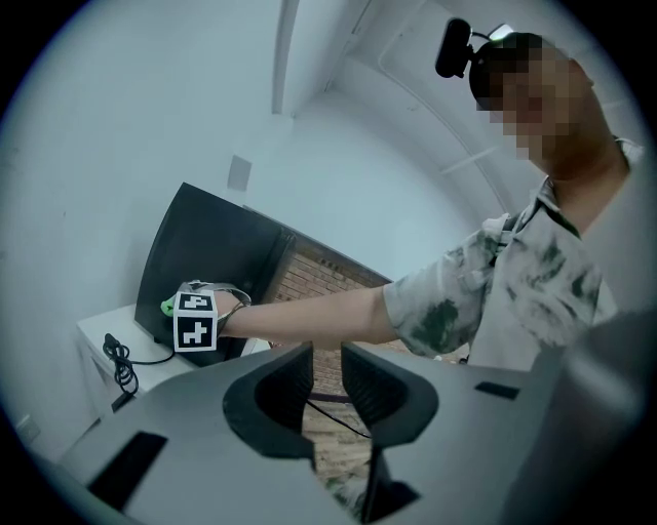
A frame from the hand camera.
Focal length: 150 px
Roughly how far is the spot at pixel <400, 179> from the fridge at <210, 267> in the actual scene, in cm?
Answer: 176.9 centimeters
how far away is the fridge at <210, 267> from the camera in this shot
Answer in cm.
Answer: 33.5 centimeters
I want to know how far the spot at pixel <240, 238> is from the spot at pixel <413, 257>. Answer in cm.
Answer: 156.7 centimeters
